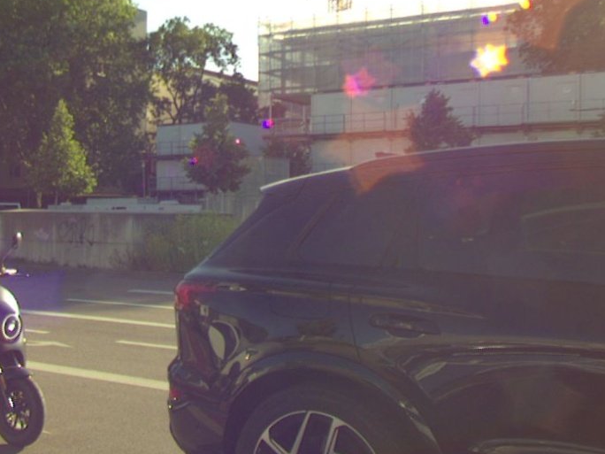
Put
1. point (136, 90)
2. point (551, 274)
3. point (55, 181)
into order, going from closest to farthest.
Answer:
point (551, 274) → point (55, 181) → point (136, 90)

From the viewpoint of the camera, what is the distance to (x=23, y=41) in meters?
75.6

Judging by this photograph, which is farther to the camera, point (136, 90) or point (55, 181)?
point (136, 90)

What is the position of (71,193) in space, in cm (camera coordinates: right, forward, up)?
(-1064, 3959, 150)

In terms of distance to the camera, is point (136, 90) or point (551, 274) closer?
point (551, 274)

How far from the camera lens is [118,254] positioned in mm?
16163

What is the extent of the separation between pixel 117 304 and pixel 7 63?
69.0 m

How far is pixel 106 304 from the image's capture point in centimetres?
1213

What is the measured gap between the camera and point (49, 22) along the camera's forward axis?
74507mm

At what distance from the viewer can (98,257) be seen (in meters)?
16.5

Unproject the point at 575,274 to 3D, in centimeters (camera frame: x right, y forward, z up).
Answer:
(85, 316, -15)

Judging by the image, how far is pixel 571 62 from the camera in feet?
188

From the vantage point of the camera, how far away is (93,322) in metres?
10.2

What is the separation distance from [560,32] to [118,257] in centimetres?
5548

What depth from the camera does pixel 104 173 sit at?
77357mm

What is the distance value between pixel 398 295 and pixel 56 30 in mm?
77028

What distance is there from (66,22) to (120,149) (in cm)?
1220

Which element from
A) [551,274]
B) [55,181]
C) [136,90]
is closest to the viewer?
[551,274]

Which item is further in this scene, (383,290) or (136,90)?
(136,90)

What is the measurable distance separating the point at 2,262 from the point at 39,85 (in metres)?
68.2

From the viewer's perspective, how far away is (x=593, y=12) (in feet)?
190

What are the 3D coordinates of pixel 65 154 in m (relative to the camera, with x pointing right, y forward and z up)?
(-10.84, 39.14, 3.20)

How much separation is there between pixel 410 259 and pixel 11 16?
78.5 m
